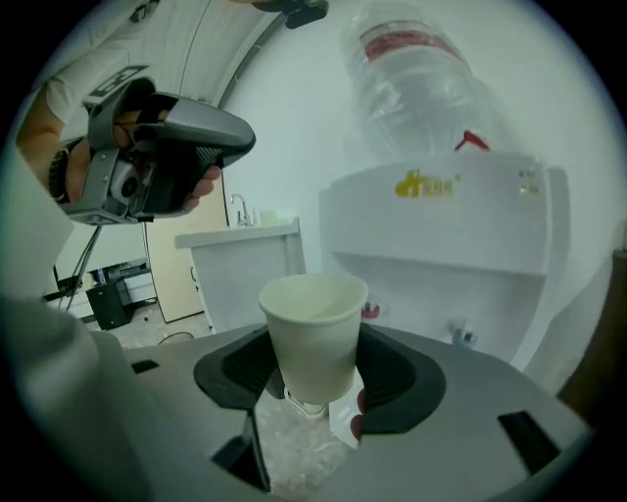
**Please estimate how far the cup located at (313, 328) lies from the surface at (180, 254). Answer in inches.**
78.1

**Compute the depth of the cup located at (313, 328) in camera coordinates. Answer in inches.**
2.4

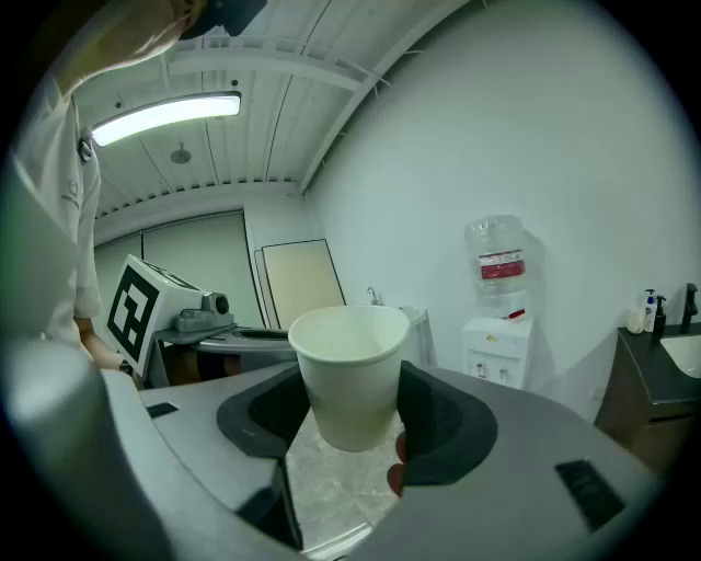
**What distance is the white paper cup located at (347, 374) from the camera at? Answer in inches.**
2.8

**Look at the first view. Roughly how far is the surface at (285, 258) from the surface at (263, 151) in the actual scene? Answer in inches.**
27.2

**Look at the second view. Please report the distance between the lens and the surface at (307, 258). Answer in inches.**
83.6

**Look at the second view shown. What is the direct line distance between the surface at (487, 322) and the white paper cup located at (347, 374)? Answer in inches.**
32.6

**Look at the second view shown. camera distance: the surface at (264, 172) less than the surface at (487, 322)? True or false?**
False

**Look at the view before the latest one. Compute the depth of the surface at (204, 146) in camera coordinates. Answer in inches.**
3.5

